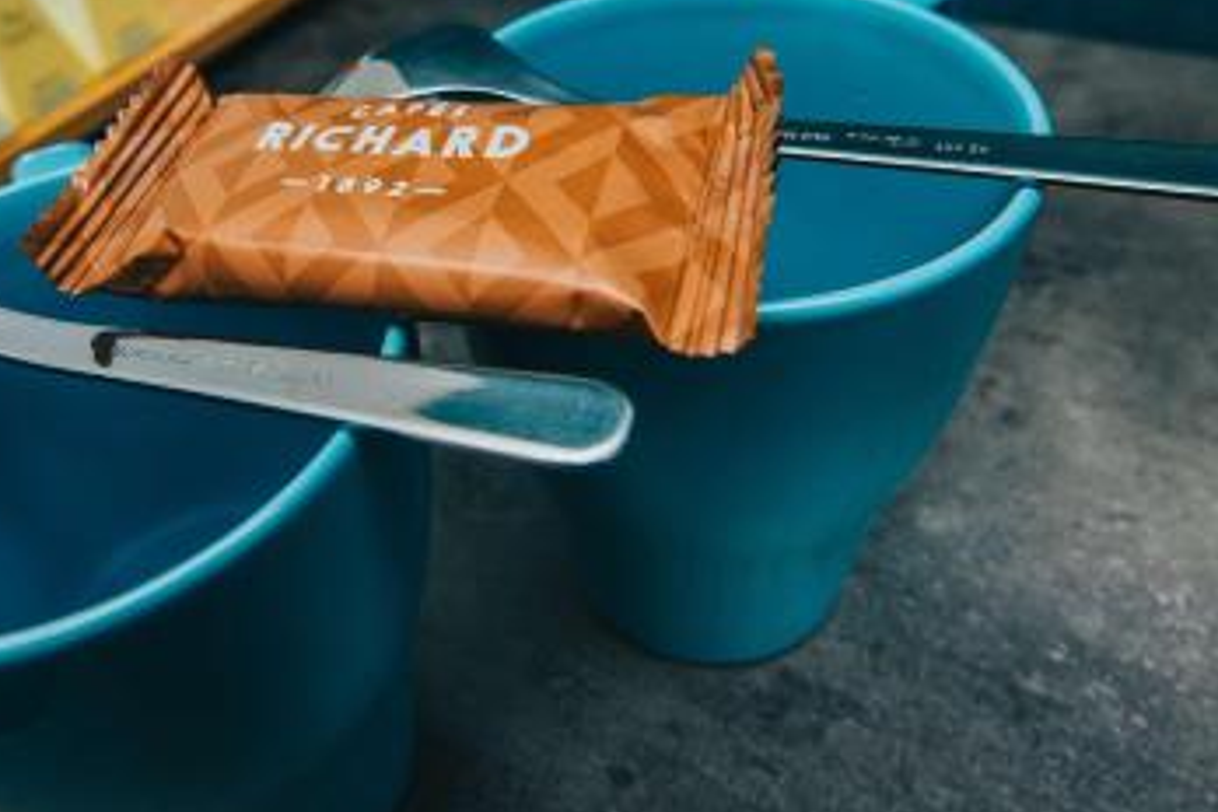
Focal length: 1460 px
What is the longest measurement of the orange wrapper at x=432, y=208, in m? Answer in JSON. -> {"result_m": 0.088}
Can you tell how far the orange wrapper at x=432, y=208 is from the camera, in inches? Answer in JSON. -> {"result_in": 7.1}
